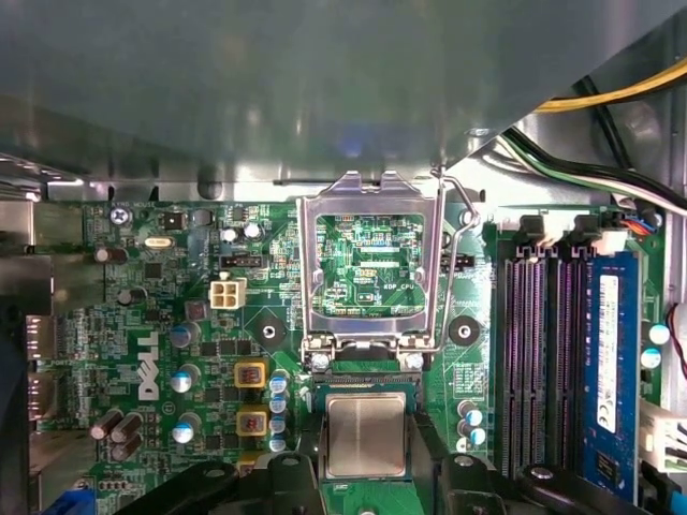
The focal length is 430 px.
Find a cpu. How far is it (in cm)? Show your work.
Position in the image: (365, 435)
Edges: (365, 394), (365, 476)
Apparent size = 476 - 394 = 82 px
True size ≈ 3.1 cm
Distance = focal length · true size / apparent size = 430 · 3.1 / 82 = 16.3 cm
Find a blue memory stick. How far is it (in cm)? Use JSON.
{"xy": [607, 355], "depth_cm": 14.7}
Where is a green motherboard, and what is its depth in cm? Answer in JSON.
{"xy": [162, 311], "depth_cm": 16.3}
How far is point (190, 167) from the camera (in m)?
0.142
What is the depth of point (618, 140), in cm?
17.2
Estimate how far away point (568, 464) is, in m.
0.163
